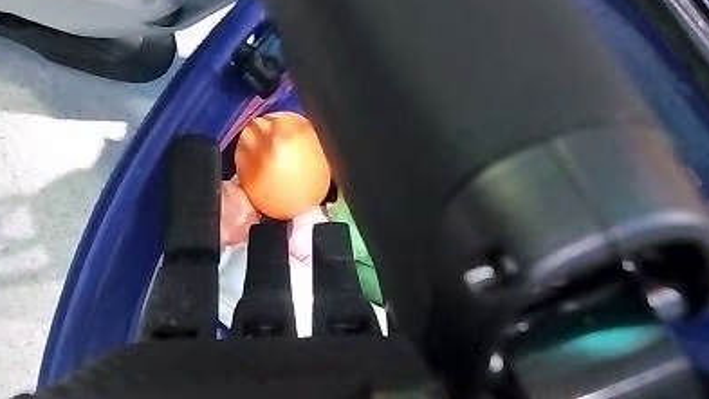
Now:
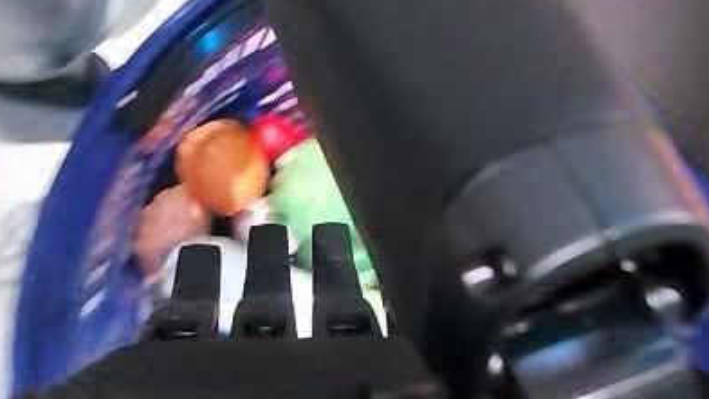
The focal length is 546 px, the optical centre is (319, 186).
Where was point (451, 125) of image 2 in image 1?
on the gripper
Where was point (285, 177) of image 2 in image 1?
hidden
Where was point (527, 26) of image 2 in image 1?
on the gripper
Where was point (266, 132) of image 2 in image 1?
hidden
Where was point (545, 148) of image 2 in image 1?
on the gripper
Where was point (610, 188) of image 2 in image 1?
on the gripper
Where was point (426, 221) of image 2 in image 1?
on the gripper
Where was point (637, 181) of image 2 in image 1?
on the gripper
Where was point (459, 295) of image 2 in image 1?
on the gripper
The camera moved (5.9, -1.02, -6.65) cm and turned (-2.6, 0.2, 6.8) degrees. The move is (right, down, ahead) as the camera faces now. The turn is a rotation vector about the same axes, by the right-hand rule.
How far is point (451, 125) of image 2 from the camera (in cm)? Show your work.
Same point in image 1: it moves with the camera, so can't triangulate
Depth by eye ≈ 6.0 cm
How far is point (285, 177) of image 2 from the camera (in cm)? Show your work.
Same point in image 1: hidden, so can't triangulate
Depth by eye ≈ 46.0 cm
